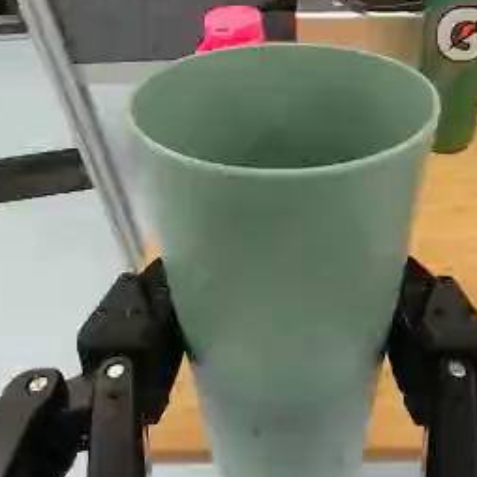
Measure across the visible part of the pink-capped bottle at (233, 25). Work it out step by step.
Real span ≈ 4.9 cm
Endpoints: (204, 30), (263, 21)
Span in the image = √((263 − 204)² + (30 − 21)²) = 60 px
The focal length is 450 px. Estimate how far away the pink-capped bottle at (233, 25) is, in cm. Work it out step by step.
Distance = focal length × real span / span in the image = 450 × 4.9 / 60 = 36.8 cm
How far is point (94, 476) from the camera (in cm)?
9.6
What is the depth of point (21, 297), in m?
1.186
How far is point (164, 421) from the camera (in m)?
0.291
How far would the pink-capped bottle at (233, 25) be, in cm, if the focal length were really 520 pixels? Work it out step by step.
Distance = focal length × real span / span in the image = 520 × 4.9 / 60 = 42.5 cm
